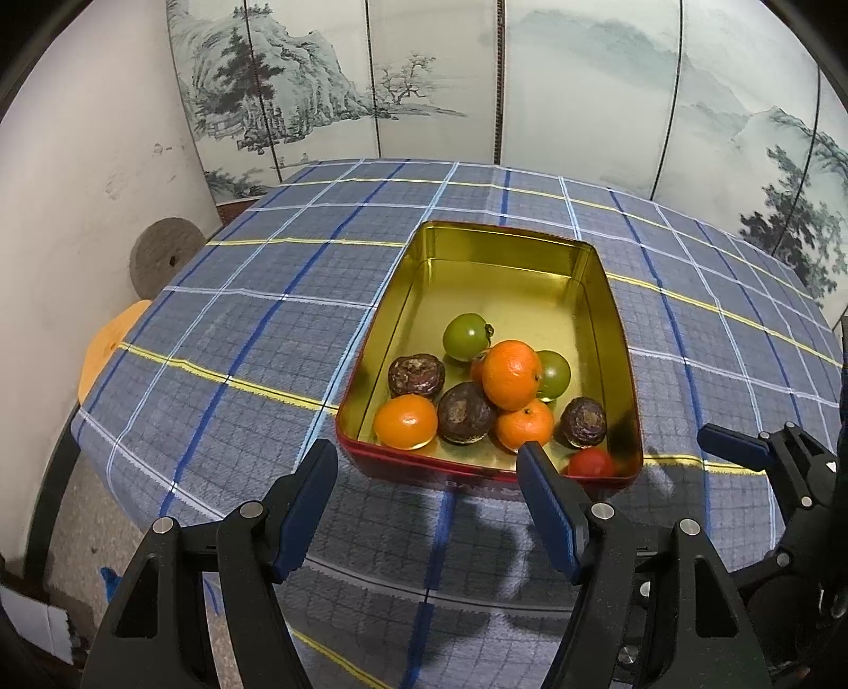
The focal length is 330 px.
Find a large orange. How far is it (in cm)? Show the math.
Location: (525, 424)
Endpoints: (499, 441), (552, 414)
Apparent size = √((552 - 499)² + (441 - 414)²) = 59 px
Actual size ≈ 3.7 cm
Distance = focal length × actual size / apparent size = 330 × 3.7 / 59 = 20.7 cm
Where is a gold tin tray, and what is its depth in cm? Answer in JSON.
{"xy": [543, 292], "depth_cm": 30.5}
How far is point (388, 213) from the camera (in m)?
0.42
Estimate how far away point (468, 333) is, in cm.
23.1
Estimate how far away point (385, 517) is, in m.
0.18
